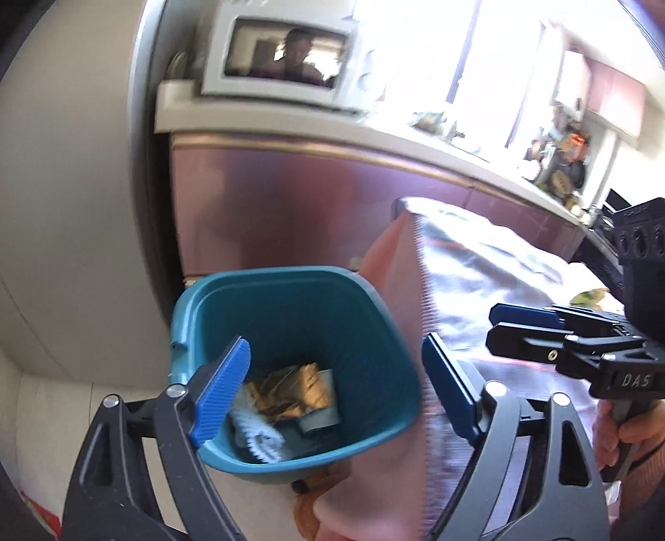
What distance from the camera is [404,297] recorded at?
265mm

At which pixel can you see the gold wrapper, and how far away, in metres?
(291, 393), 0.289 metres

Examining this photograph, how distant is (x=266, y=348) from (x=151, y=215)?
0.341m

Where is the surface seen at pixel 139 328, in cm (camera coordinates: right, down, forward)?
(-44.5, 13.6, 44.3)

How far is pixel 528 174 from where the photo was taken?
1328 millimetres

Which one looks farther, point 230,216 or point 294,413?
point 230,216

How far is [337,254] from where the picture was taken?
619 millimetres

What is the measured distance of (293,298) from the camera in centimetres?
27.5

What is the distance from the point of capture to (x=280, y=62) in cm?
44.5

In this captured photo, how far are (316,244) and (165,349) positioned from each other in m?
0.464

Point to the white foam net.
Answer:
(260, 437)

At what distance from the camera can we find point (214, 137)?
0.356m

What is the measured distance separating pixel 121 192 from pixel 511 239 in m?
0.623

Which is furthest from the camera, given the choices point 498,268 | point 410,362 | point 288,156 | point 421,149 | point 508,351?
point 421,149

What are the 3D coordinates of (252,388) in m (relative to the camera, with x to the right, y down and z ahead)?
(-0.109, 0.156, 0.296)

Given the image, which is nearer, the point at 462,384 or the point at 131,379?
the point at 462,384

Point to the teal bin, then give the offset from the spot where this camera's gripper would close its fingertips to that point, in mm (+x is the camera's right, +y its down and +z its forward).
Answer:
[187, 316], offset (-128, 7, 61)

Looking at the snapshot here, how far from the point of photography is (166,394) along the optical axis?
0.220 feet

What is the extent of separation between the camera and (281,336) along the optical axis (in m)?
0.301

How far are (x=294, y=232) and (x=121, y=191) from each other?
356 mm
